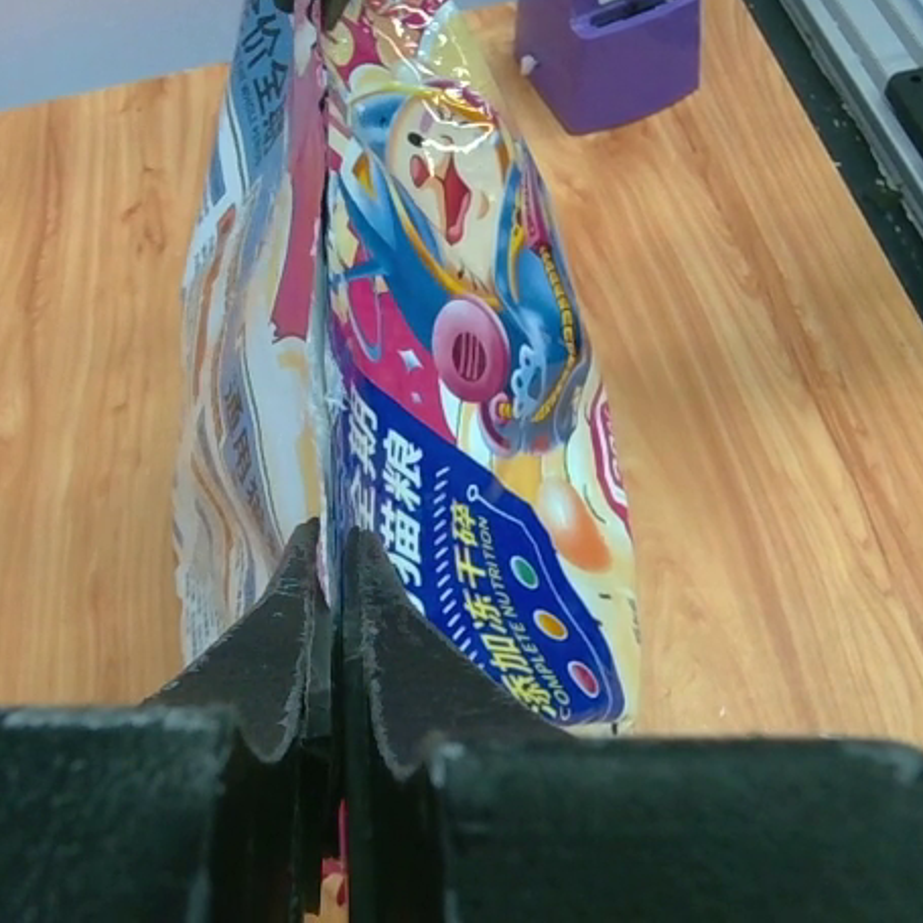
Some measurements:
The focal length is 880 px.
Query: What's the along-axis gap between the gripper tips and the cat food bag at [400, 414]? In metres, please.
Result: 0.079 meters from the fingertips.
Query: Is the tool tip left of the cat food bag?
Result: yes
